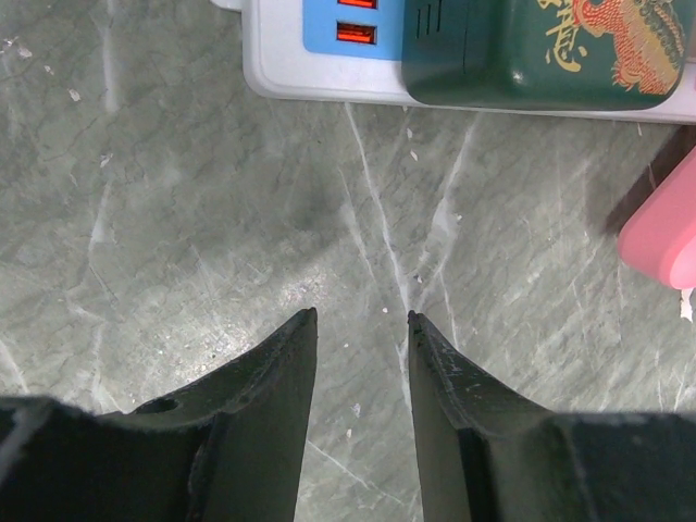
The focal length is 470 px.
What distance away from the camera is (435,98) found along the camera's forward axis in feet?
0.447

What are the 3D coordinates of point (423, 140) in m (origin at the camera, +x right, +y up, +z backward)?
(0.031, 0.049, -0.191)

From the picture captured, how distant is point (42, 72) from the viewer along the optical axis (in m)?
0.148

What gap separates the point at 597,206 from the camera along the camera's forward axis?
0.229m

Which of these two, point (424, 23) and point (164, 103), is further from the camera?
point (164, 103)

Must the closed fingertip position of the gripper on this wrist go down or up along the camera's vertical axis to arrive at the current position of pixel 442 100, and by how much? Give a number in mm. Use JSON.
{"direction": "up", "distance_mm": 65}

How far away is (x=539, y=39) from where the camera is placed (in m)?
0.098

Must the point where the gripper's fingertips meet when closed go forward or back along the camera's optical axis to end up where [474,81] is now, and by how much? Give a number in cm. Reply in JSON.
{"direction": "back", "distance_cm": 3.9}

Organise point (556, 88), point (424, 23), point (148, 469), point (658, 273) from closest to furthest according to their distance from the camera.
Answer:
point (148, 469) → point (556, 88) → point (424, 23) → point (658, 273)

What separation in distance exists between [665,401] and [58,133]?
0.355 meters

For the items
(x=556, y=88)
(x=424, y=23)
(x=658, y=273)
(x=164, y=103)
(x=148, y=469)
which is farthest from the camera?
(x=658, y=273)

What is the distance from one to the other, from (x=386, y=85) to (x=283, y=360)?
0.312 ft

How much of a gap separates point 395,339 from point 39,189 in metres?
0.146

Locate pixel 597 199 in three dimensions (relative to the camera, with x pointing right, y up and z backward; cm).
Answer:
(12.6, 3.1, -22.7)

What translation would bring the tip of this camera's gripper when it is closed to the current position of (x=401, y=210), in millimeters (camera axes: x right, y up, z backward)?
(18, 40, -48)

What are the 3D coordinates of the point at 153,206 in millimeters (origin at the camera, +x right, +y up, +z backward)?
(-67, 19, -168)

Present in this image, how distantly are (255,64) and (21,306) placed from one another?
0.113 meters

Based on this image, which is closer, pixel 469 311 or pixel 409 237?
pixel 409 237

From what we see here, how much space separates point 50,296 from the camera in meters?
0.166

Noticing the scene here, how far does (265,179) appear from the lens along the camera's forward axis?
17.7 cm

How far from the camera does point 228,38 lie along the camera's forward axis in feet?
0.526

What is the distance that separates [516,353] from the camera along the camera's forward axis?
239 mm

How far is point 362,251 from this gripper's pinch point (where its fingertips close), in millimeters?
52

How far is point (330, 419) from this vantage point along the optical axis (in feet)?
0.705

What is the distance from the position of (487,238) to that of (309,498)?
0.149 meters

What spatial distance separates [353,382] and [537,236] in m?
0.112

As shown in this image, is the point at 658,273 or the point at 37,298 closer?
the point at 37,298
